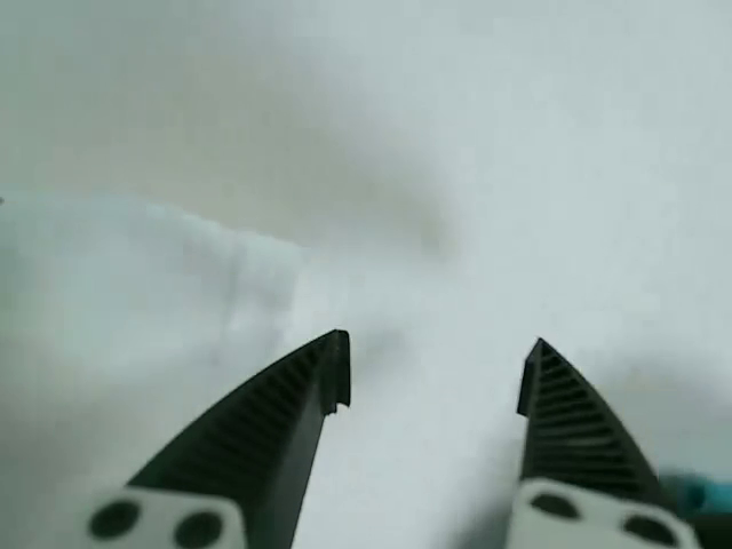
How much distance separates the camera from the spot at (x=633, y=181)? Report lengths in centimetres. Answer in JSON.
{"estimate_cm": 15.5}

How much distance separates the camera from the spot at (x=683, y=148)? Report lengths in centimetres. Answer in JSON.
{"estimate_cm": 15.6}

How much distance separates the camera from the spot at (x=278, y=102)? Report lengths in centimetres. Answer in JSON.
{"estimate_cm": 14.0}

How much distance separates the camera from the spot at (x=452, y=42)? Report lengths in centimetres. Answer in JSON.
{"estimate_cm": 14.2}

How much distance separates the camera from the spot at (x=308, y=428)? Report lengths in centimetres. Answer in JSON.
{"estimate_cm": 10.8}

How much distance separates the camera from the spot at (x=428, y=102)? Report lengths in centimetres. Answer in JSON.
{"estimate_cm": 14.4}

